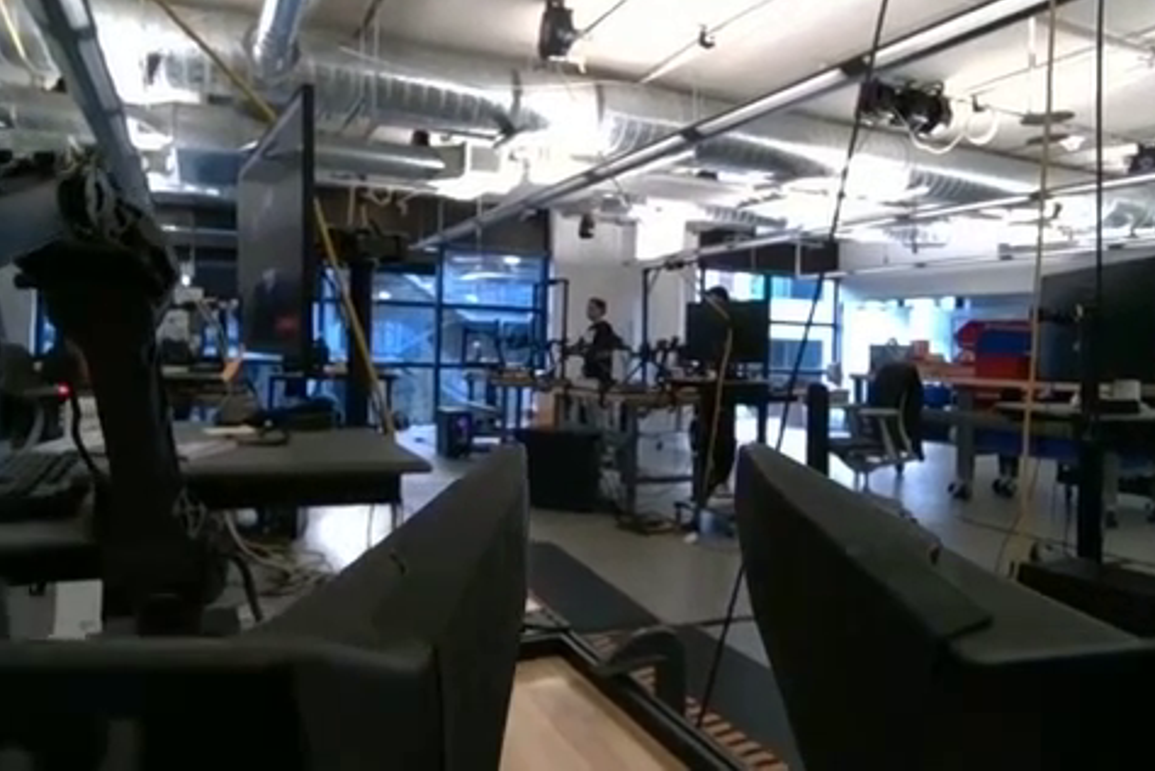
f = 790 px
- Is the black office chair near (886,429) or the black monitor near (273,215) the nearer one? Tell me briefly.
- The black monitor, it seems.
